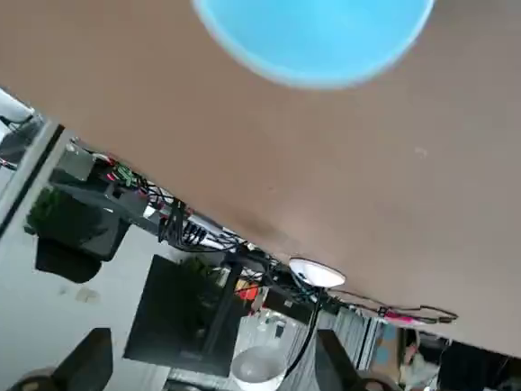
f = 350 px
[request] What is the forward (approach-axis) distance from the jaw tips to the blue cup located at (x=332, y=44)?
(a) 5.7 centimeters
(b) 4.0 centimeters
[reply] (a)
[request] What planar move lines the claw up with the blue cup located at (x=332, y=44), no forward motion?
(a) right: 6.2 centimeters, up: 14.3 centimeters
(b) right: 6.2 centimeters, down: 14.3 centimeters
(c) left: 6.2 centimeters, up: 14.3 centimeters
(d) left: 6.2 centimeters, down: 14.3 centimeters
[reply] (a)
